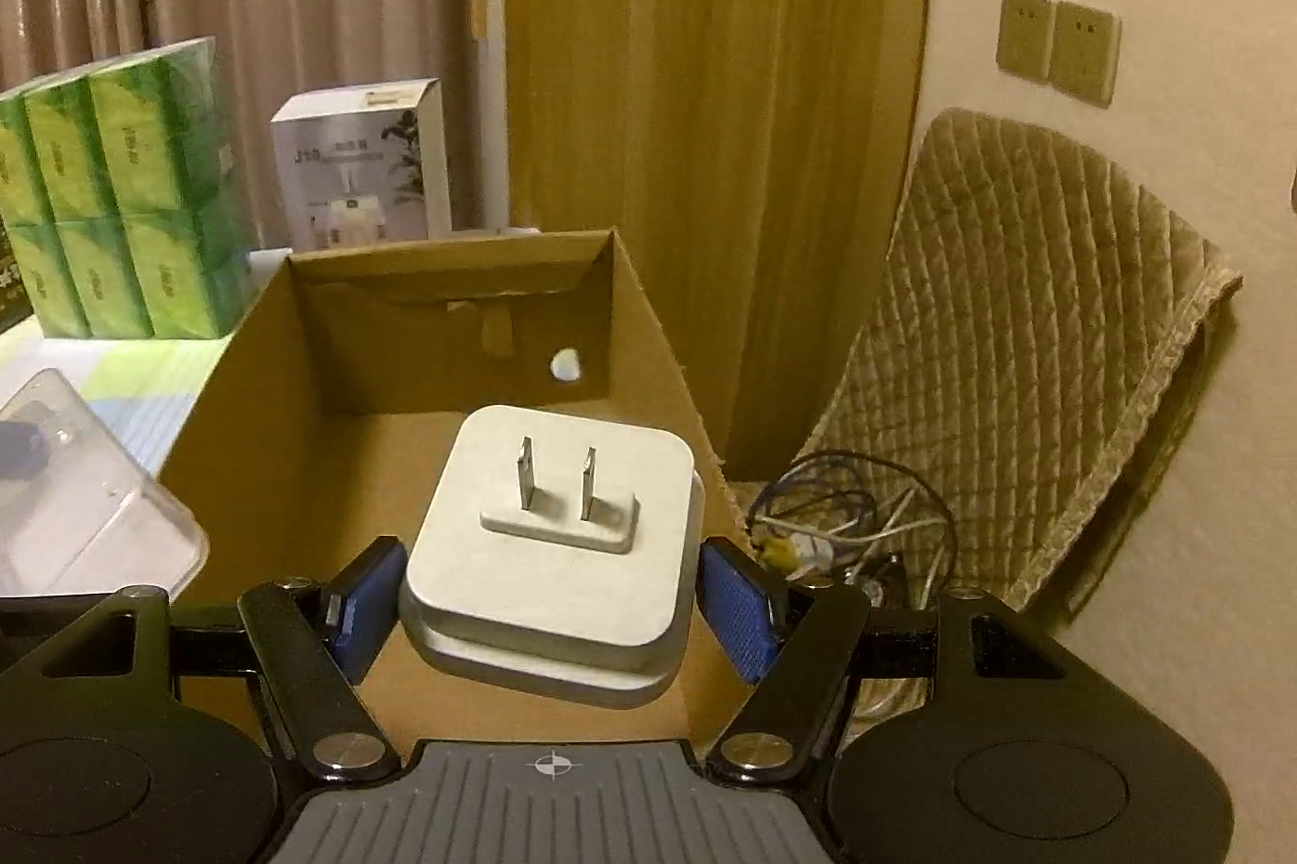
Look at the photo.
**How wide does the white square plug adapter at <555, 550> measure?**
5.2 cm

**Work out how far the white square plug adapter at <555, 550> is from the camera's viewpoint.**
12.3 cm

**Find the real distance, not the image one, between the open brown cardboard box at <462, 336> and the white square plug adapter at <555, 550>.**
34.0 cm

**what depth is the open brown cardboard box at <462, 336> at**
45.2 cm

